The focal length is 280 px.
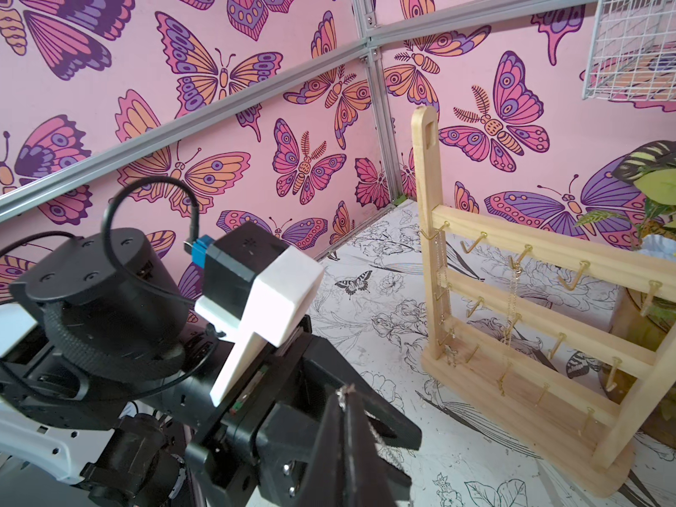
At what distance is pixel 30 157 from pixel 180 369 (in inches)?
20.96

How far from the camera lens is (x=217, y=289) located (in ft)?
0.411

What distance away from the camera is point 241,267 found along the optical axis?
115 mm

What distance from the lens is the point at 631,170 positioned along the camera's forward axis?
14.27 inches

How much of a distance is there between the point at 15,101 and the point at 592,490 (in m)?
0.898

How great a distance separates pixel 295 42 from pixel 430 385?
0.677m

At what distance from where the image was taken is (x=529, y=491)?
328mm

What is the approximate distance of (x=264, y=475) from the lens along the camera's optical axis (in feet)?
0.490

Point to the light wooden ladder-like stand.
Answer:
[560, 314]

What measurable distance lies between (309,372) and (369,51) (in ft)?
2.383

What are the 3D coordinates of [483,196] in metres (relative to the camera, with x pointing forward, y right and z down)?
(0.657, 0.340, -0.124)

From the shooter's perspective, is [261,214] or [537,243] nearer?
[537,243]

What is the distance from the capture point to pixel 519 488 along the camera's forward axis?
13.09 inches

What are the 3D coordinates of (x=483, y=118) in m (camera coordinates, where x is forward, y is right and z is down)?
(0.560, 0.291, -0.252)

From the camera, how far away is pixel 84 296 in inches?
5.54

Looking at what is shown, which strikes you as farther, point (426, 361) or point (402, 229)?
point (402, 229)

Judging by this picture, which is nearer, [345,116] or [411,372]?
[411,372]

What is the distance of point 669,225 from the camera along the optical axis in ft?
0.773
